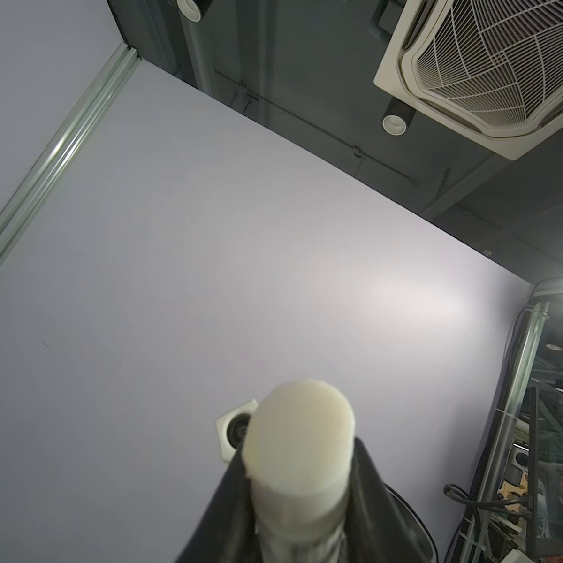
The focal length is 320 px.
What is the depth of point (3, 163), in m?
0.546
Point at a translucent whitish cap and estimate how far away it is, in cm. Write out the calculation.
Position in the image: (299, 440)
Edge pixels: (242, 452), (350, 466)
Span in the image = sqrt((350 - 242)**2 + (466 - 452)**2) = 109 px
True span ~ 2.4 cm
Depth = focal length * true span / span in the image = 320 * 2.4 / 109 = 7.0 cm
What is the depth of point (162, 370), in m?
0.588
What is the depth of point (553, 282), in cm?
67.5
